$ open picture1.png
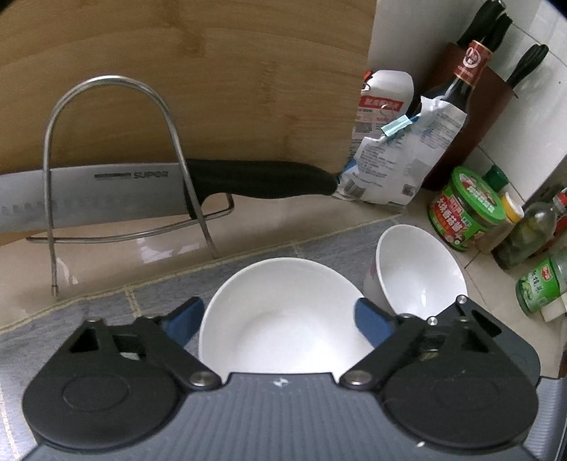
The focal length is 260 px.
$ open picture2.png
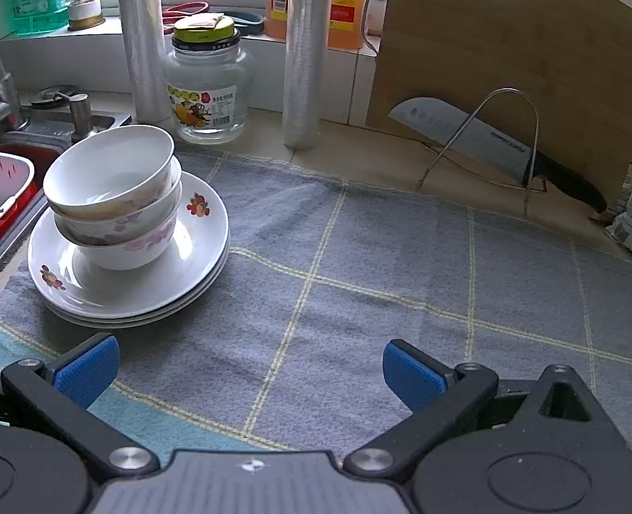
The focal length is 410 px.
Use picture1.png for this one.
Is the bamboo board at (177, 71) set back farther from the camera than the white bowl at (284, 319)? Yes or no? no
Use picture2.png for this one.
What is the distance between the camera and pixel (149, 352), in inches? 11.6 inches, roughly.
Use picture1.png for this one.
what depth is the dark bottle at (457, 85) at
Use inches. I'd estimate 8.8 inches.
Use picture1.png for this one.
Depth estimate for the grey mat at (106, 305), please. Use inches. Close to 6.4 inches.
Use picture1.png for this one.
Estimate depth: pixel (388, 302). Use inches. Its depth is about 6.8 inches.
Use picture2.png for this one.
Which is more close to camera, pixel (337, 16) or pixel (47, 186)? Pixel (47, 186) is closer.
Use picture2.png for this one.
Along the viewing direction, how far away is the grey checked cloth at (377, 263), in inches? Around 15.4 inches.
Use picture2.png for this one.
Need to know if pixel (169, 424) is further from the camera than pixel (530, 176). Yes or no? no
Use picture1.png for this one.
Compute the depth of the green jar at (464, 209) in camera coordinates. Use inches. Approximately 11.0 inches.
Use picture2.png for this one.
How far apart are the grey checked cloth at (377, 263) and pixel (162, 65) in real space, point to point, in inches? approx 14.7 inches
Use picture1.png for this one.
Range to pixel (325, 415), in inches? It's 1.9 inches away.
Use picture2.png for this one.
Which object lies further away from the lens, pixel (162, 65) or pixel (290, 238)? It's pixel (162, 65).
